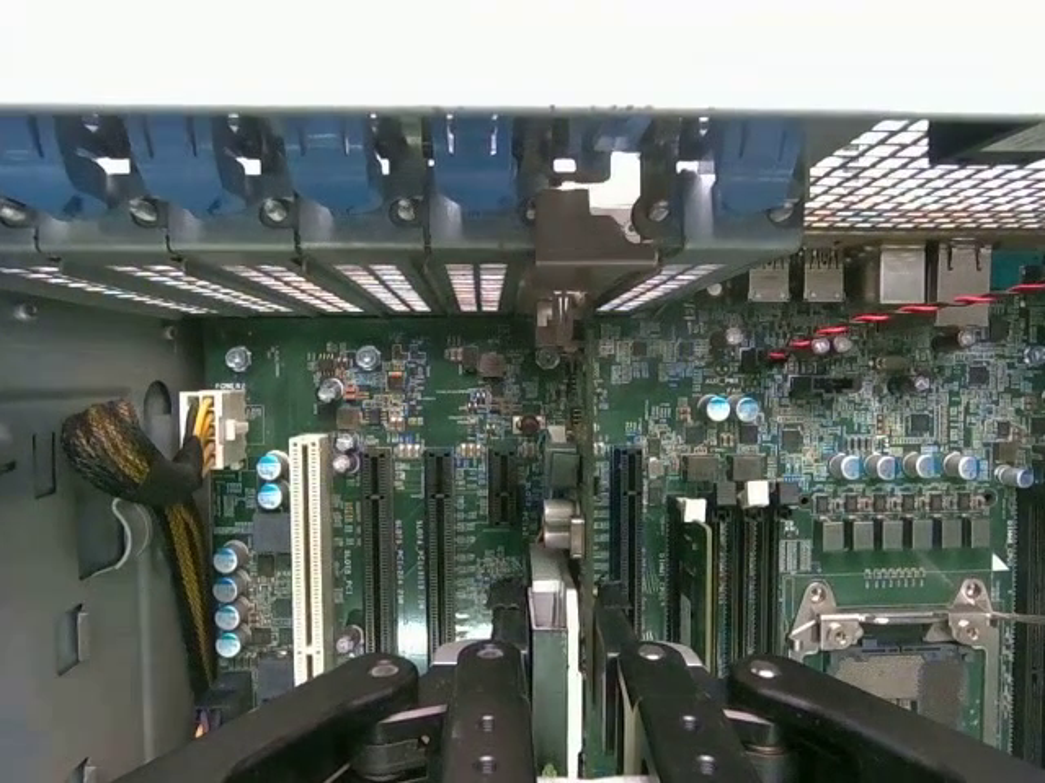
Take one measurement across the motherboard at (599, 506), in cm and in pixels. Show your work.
Physical size ≈ 27.7 cm
Edge pixels: (211, 492), (1015, 523)
Apparent size = √((1015 − 211)² + (523 − 492)²) = 805 px
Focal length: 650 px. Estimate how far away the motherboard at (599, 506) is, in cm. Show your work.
Depth = focal length × physical size / apparent size = 650 × 27.7 / 805 = 22.4 cm
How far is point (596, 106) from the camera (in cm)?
6.3
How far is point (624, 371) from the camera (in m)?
0.216
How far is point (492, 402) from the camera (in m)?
0.214
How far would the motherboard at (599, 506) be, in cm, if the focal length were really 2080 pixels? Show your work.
Depth = focal length × physical size / apparent size = 2080 × 27.7 / 805 = 71.6 cm
